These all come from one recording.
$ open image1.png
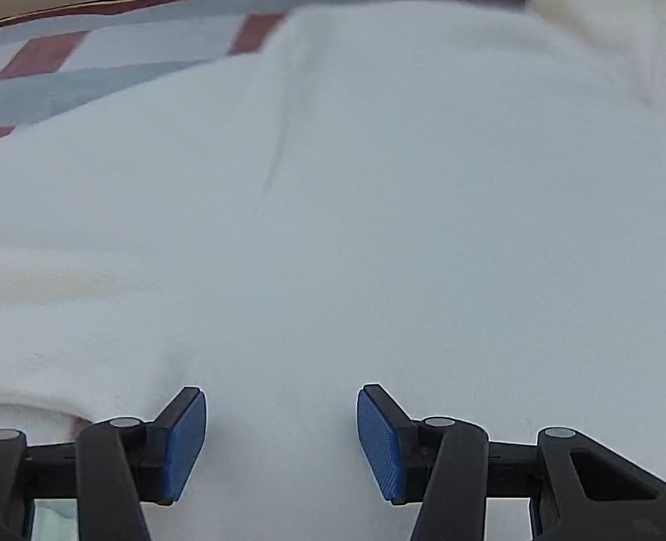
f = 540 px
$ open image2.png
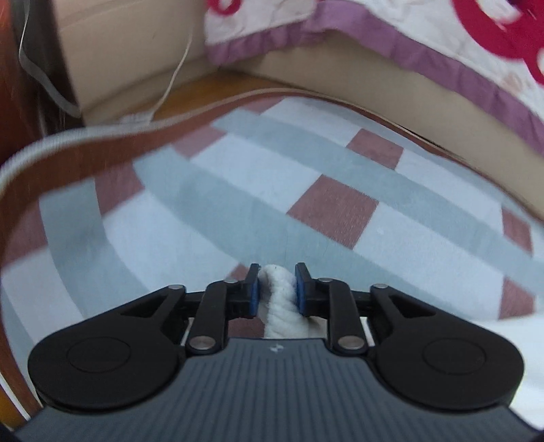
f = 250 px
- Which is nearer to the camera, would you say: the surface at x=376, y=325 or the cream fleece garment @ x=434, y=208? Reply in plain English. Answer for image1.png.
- Closer: the surface at x=376, y=325
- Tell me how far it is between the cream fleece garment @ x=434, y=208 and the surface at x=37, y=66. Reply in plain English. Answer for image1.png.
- Roughly 349 mm in a straight line.
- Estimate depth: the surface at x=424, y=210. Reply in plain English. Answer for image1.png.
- Looks like 254 mm.
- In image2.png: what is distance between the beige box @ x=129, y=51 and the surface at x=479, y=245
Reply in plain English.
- About 564 mm apart.
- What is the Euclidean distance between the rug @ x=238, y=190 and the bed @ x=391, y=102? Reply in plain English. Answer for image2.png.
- Estimated: 266 mm.
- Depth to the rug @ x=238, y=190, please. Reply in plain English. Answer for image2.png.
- Roughly 244 mm.
